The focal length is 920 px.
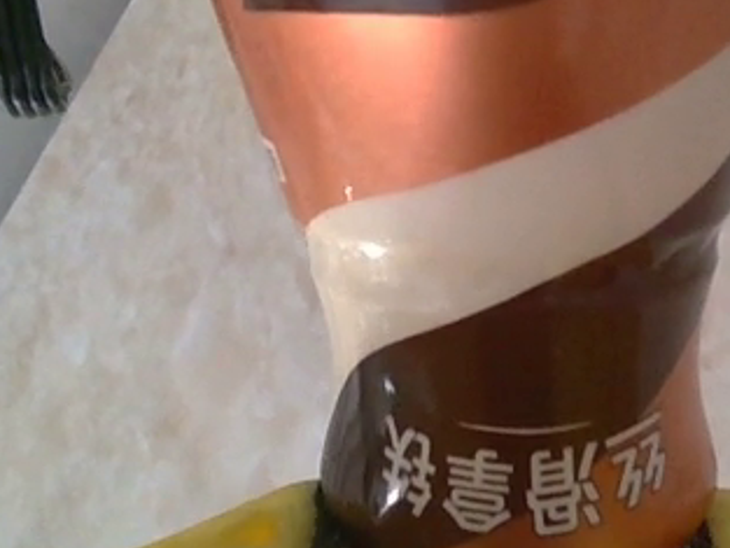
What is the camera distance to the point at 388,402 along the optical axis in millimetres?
77

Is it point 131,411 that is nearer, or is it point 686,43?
point 686,43

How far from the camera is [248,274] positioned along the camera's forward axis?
0.433 meters

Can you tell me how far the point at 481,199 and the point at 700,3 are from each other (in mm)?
20

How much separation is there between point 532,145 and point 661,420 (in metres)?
0.028

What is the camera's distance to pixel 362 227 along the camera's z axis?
0.071 m

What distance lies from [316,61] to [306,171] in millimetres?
10

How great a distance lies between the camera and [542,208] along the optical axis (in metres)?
0.064

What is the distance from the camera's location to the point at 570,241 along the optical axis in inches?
2.58

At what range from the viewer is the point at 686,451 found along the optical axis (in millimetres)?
79

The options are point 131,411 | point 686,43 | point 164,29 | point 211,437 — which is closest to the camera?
point 686,43

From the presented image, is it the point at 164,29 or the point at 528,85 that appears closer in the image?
the point at 528,85

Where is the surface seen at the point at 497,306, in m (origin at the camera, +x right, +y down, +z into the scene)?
(0.010, 0.002, 0.069)

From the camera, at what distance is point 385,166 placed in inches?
2.62

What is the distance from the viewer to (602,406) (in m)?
0.072

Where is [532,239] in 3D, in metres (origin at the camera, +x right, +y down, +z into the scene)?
(0.012, -0.003, 0.066)

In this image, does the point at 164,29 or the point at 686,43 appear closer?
the point at 686,43

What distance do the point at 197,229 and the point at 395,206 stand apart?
415 millimetres

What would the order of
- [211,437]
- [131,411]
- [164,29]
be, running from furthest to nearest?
[164,29] > [131,411] > [211,437]

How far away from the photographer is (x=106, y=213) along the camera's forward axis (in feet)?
1.789

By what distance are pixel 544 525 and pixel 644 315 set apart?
0.064ft

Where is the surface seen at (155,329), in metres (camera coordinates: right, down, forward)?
(-0.100, 0.026, 0.473)

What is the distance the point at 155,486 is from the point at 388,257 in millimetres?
386
